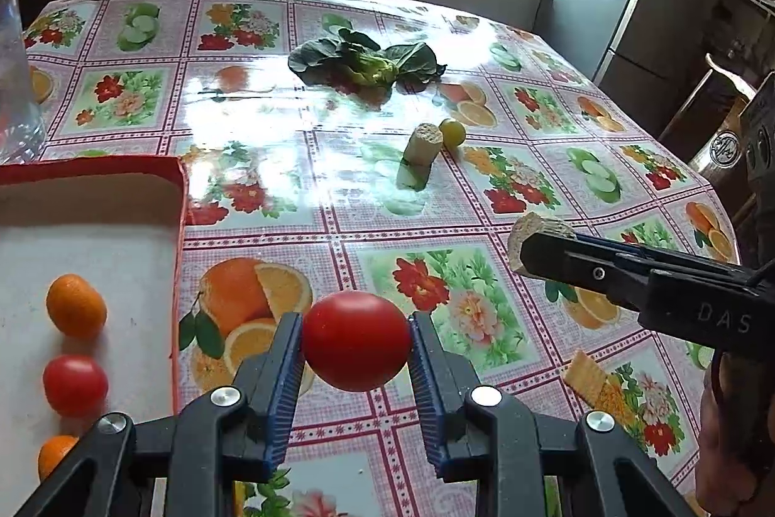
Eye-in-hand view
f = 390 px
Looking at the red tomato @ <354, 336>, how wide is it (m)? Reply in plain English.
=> I'd estimate 0.032 metres.
